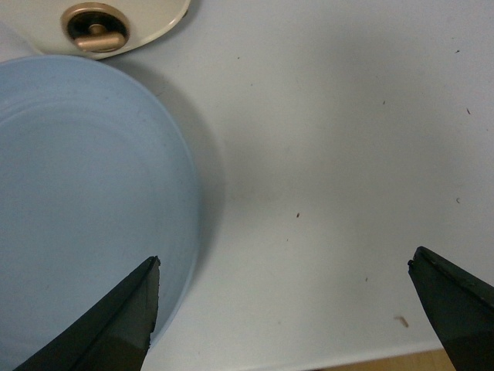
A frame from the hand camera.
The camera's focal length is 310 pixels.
(1) Please say if the light blue plate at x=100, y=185 is on the left or right of the tool. Use a full sentence.
Solution: The lateral correction needed for the light blue plate is to the left.
(2) how much further forward from the gripper tips to the light blue plate
Roughly is fine. Use a full sentence.
Solution: Measured along the approach axis, the fingertips are short of the light blue plate by 12 cm.
